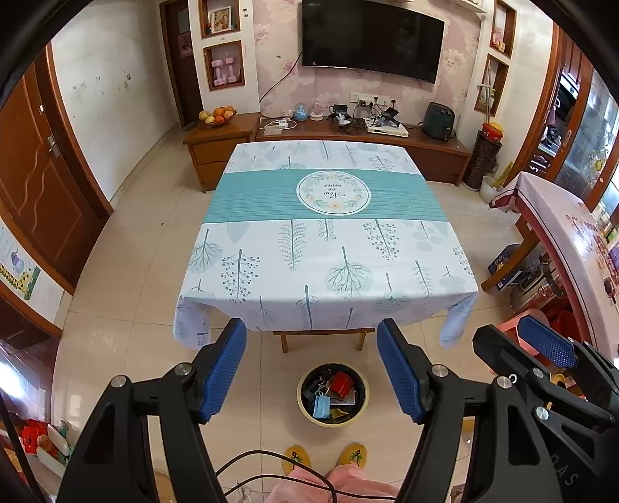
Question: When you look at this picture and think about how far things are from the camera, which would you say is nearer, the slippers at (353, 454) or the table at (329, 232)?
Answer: Closer: the table

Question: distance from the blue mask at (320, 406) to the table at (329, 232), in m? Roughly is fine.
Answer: Around 0.59 m.

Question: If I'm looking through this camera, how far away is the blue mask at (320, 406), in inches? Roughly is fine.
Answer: That's 28 in.

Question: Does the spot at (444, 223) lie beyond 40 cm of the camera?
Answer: yes

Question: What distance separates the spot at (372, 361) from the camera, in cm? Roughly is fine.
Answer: That's 99 cm.

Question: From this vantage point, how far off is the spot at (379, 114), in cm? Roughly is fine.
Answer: The spot at (379, 114) sits about 169 cm away.

